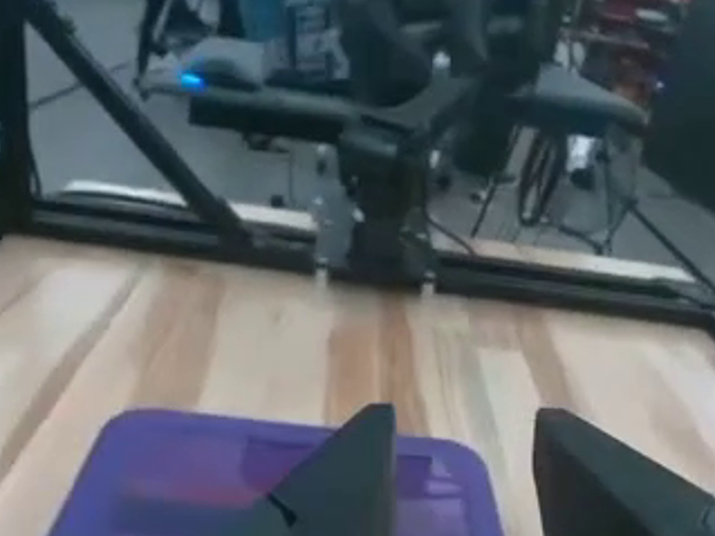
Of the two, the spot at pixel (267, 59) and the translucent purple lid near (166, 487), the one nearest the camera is the translucent purple lid near (166, 487).
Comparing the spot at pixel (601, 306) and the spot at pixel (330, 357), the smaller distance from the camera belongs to the spot at pixel (330, 357).
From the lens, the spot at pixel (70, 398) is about 20.1 in away.
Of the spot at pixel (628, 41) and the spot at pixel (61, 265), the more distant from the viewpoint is the spot at pixel (628, 41).
